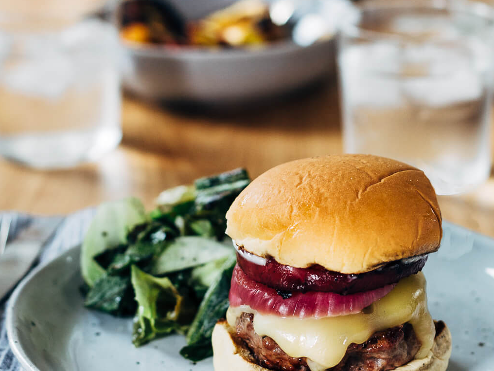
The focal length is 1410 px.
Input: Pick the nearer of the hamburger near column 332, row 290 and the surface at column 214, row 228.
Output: The hamburger near column 332, row 290
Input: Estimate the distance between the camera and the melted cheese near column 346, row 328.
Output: 61.8 centimetres
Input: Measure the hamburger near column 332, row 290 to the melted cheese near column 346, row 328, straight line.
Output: 1.8 centimetres
